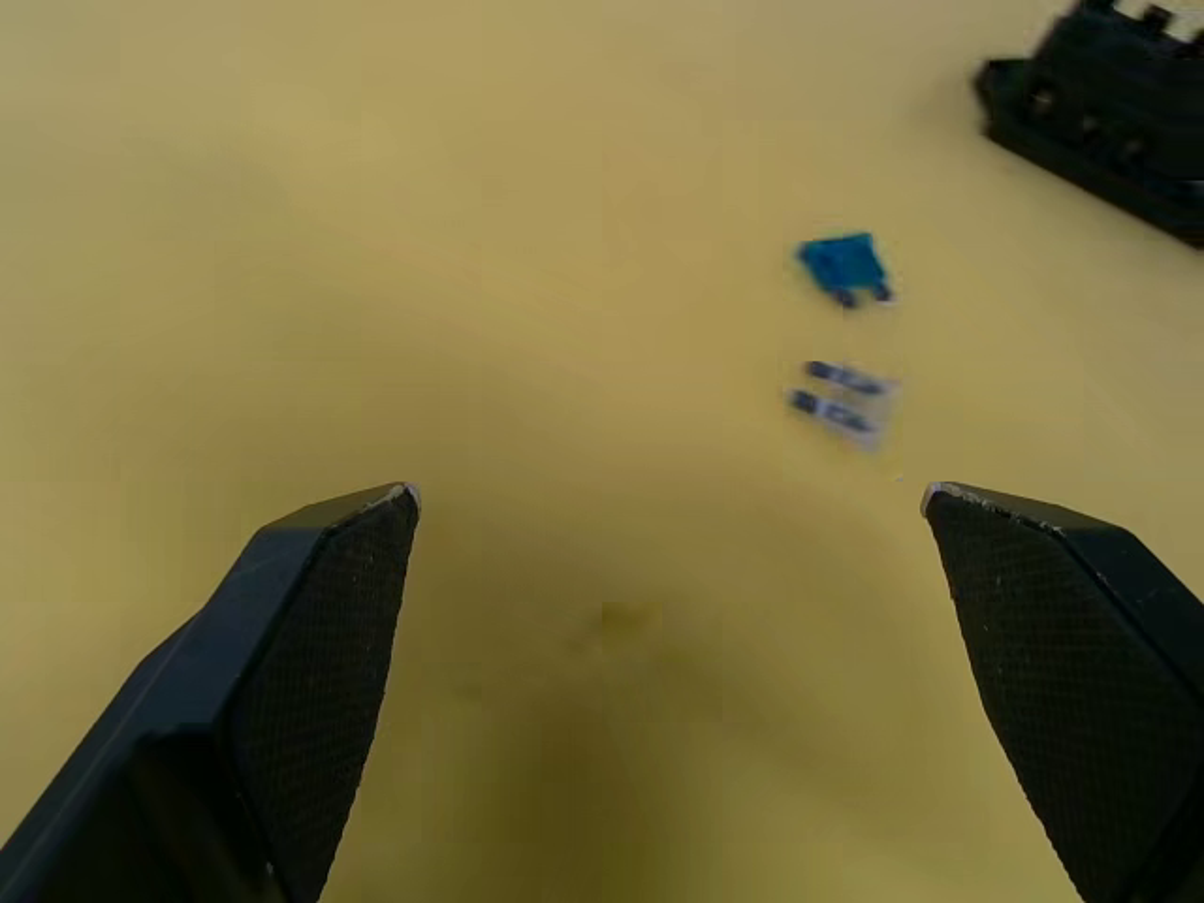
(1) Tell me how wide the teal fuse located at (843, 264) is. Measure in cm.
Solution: 1.7 cm
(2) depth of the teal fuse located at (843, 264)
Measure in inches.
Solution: 6.7 in
